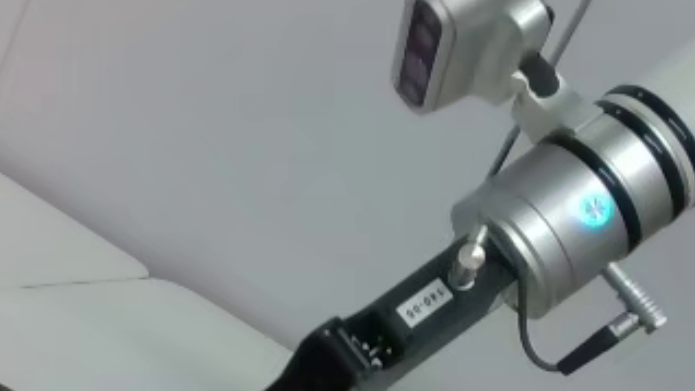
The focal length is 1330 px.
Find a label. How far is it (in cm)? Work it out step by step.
Location: (431, 295)
Opposite edges: (402, 319), (446, 287)
Size in pixels = sqrt((446 - 402)^2 + (319 - 287)^2) = 54 px
Real size: about 2.2 cm
Depth = focal length * real size / size in pixels = 1330 * 2.2 / 54 = 54.2 cm
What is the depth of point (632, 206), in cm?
52.3
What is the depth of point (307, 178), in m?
0.93
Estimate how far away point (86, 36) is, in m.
0.99
